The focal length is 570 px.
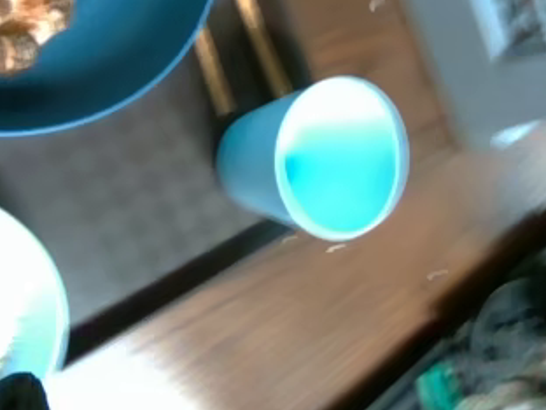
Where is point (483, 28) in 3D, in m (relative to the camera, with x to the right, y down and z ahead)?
(0.140, -0.117, 0.366)

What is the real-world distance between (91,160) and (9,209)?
0.146 feet

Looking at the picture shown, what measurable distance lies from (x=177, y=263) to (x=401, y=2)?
243 millimetres

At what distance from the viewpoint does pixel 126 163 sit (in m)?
0.306

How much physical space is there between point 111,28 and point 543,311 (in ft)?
1.217

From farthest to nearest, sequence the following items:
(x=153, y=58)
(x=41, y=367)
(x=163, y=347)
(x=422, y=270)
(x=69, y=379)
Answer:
(x=422, y=270) > (x=163, y=347) > (x=69, y=379) > (x=153, y=58) > (x=41, y=367)

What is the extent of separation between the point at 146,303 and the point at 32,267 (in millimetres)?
79

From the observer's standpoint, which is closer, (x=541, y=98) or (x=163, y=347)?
(x=163, y=347)

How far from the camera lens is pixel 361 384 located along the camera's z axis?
401 mm

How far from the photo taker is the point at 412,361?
1.386 ft

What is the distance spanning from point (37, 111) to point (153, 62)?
0.055m

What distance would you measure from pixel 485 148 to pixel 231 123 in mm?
207

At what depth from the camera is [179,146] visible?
0.320 meters

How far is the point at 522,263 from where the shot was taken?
0.463m

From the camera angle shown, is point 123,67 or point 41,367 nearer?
point 41,367

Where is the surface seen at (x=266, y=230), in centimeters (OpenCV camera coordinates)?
(-0.3, 1.5, 34.9)

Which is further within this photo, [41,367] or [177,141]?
[177,141]

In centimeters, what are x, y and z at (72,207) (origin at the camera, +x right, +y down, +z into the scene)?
(-9.9, 0.1, 29.4)

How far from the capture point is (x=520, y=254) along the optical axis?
0.487 m

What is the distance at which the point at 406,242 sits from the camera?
1.367ft

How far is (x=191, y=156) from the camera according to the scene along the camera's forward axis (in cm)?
32.4

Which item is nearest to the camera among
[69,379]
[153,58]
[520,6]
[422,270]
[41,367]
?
[41,367]

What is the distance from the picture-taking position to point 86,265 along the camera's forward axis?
29.8 cm
